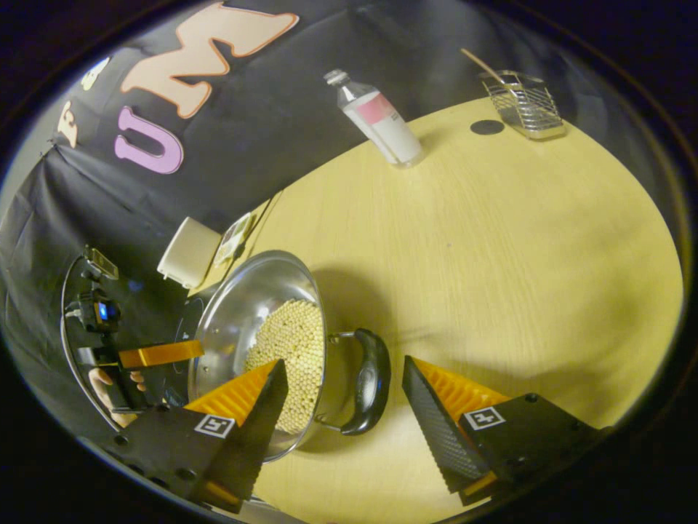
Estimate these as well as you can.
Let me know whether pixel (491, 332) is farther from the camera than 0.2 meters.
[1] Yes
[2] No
[2]
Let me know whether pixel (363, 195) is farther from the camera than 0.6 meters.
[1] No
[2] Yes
[1]
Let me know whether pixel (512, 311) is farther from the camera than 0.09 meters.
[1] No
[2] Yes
[2]
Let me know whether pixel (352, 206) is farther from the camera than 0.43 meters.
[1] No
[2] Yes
[1]
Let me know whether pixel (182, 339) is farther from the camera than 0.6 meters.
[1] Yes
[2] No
[2]
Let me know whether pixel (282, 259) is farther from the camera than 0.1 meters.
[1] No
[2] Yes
[2]
